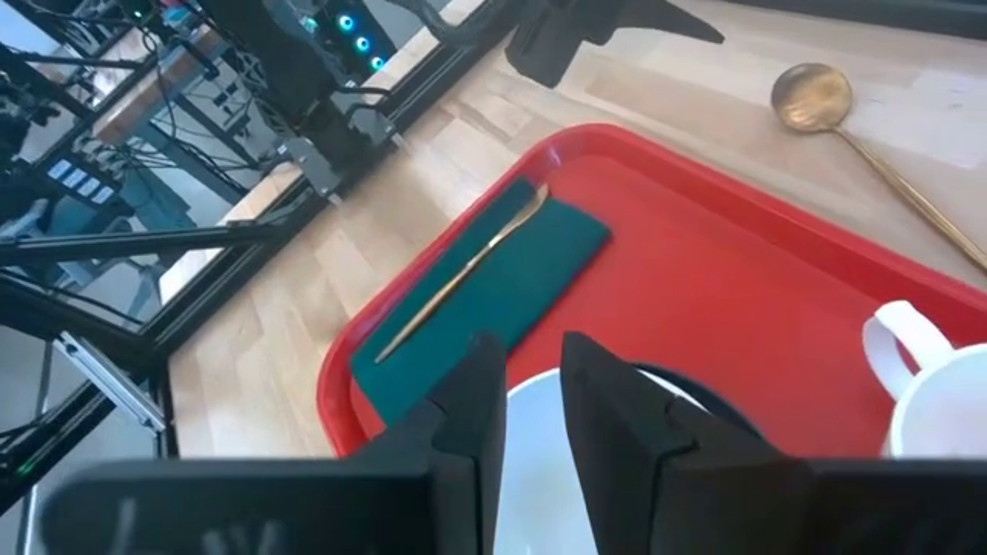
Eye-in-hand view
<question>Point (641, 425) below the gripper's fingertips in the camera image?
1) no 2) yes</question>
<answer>2</answer>
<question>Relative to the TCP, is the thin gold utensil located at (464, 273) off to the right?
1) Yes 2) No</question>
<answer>2</answer>
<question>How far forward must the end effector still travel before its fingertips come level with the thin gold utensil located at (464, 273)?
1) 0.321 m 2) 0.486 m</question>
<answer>1</answer>
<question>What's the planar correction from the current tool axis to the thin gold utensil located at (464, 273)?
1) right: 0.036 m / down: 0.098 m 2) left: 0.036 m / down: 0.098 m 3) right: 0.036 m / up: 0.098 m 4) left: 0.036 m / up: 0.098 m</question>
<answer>2</answer>
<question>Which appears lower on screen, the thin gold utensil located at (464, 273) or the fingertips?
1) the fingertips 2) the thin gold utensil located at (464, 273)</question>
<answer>1</answer>
